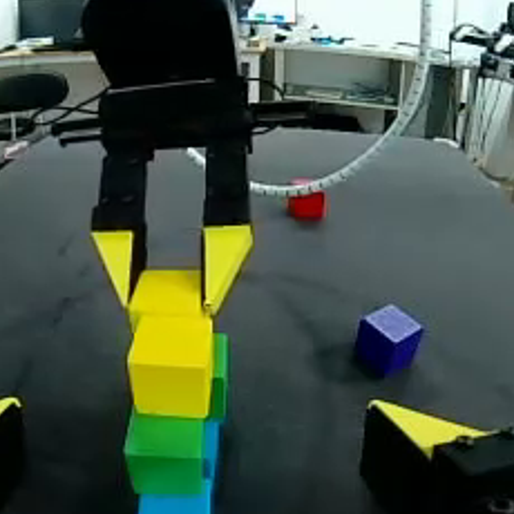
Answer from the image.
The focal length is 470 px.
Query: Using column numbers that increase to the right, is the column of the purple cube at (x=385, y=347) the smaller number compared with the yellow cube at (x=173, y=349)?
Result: no
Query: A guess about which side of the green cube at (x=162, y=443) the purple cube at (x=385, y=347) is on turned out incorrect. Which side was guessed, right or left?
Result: left
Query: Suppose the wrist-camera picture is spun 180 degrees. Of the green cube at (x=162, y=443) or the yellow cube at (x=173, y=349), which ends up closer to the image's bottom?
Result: the yellow cube
